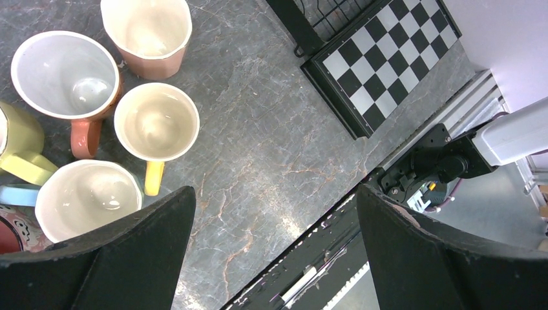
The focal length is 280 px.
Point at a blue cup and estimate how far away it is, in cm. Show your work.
Pixel: (17, 194)
Opposite edges: (20, 184), (20, 205)
Apparent size = 205 - 184 = 21 px
Physical size ~ 1.8 cm
Distance from the camera = focal length * physical size / apparent size = 280 * 1.8 / 21 = 24.0 cm
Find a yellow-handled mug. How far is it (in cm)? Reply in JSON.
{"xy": [23, 161], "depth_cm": 24.3}
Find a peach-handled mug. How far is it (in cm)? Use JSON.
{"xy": [65, 74], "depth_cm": 30.7}
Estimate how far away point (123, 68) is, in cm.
36.1
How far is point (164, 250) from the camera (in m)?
0.11
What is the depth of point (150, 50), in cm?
36.7
